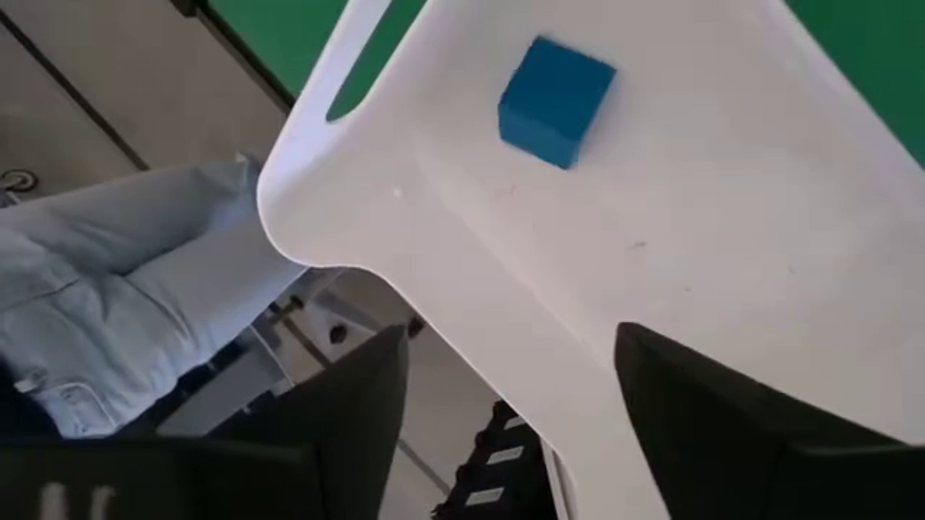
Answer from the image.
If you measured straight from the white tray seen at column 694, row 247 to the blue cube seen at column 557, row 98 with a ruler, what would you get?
The Euclidean distance from the white tray seen at column 694, row 247 to the blue cube seen at column 557, row 98 measures 7.8 cm.
